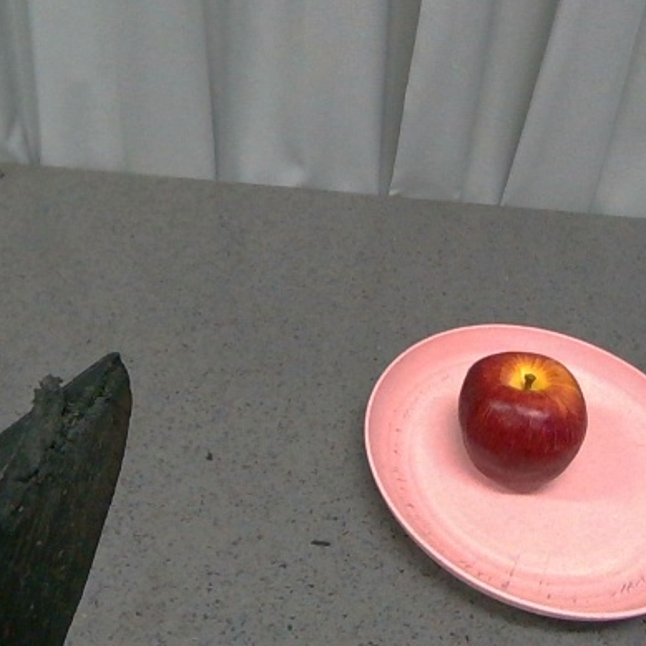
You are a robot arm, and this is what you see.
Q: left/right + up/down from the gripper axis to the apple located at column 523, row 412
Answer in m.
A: 0.097 right and 0.204 down
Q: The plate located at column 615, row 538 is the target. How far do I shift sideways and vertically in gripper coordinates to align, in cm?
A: 15.6 right and 27.8 down
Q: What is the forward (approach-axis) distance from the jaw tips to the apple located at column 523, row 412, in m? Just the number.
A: 0.209
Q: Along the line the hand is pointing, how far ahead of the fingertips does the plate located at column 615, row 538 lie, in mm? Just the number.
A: 179
